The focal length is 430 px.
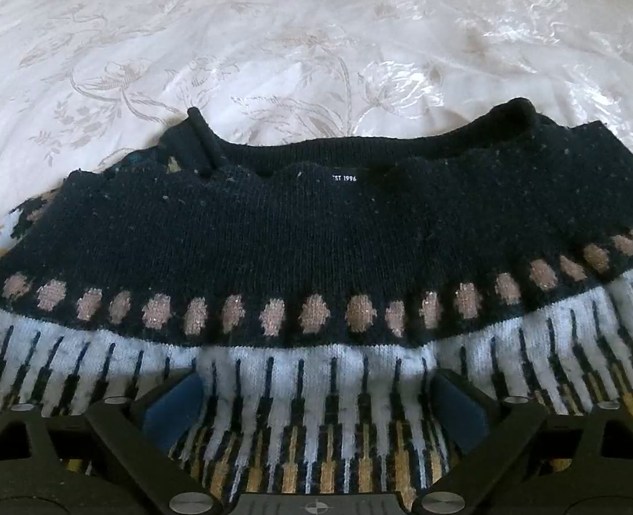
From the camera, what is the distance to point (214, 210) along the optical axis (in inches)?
6.21

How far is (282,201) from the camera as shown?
162 mm

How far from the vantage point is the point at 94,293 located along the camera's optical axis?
14.0 cm

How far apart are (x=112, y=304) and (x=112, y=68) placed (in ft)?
0.647

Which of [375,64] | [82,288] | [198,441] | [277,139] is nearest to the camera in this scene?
[198,441]

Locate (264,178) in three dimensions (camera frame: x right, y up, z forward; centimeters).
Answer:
(-2.2, 3.3, 17.4)

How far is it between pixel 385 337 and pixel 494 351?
3.6 centimetres

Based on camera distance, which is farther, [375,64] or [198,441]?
[375,64]

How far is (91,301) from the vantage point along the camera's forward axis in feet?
0.453

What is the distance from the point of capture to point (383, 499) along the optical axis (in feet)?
0.197

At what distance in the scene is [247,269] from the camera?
0.144m

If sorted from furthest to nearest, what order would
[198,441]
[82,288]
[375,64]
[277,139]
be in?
[375,64] > [277,139] > [82,288] > [198,441]

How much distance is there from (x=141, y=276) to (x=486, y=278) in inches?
4.78

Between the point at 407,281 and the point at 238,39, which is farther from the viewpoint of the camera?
the point at 238,39

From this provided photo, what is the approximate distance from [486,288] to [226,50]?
21.8 cm

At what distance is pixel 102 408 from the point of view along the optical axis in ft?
0.283

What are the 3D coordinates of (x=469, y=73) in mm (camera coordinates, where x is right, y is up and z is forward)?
(93, 113, 231)

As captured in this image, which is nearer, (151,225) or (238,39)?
(151,225)

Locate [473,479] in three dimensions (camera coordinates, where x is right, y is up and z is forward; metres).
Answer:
(0.028, -0.038, 0.064)

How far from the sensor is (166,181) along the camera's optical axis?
16.7cm

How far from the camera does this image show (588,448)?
65mm

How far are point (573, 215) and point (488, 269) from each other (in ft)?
0.165

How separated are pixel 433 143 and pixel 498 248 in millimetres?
65
